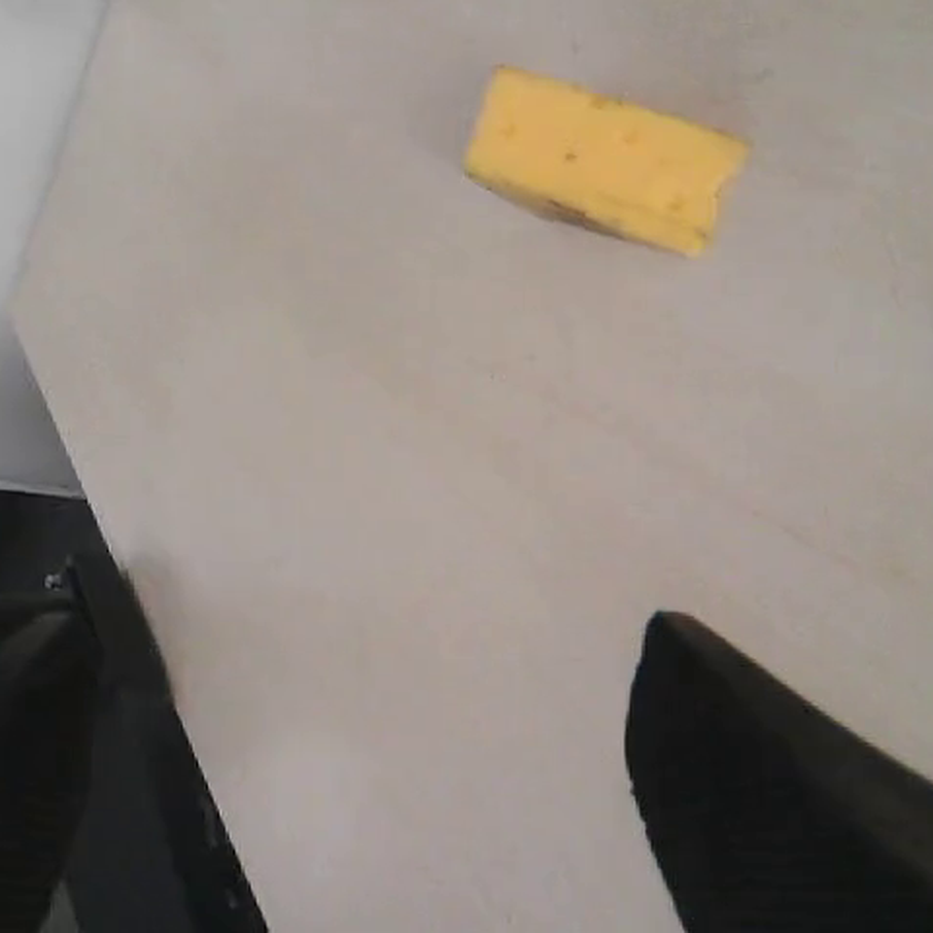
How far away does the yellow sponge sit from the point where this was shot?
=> about 266mm
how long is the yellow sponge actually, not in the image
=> about 75mm
